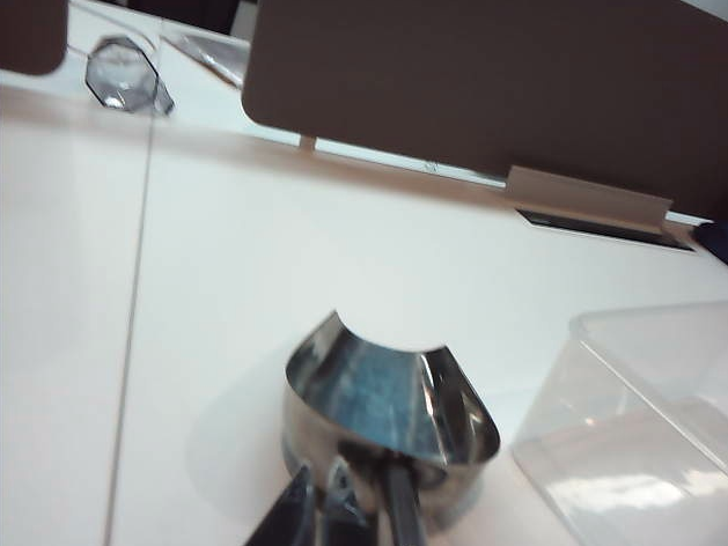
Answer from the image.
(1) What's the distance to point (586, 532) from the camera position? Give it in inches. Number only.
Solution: 11.7
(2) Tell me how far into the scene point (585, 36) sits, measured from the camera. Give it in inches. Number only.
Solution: 29.0
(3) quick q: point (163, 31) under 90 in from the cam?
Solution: Yes
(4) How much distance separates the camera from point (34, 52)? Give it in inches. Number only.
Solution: 23.3
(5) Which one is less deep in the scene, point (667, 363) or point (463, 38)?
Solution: point (667, 363)
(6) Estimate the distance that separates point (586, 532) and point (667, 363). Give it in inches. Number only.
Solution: 7.7
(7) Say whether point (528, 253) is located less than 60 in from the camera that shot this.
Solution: Yes
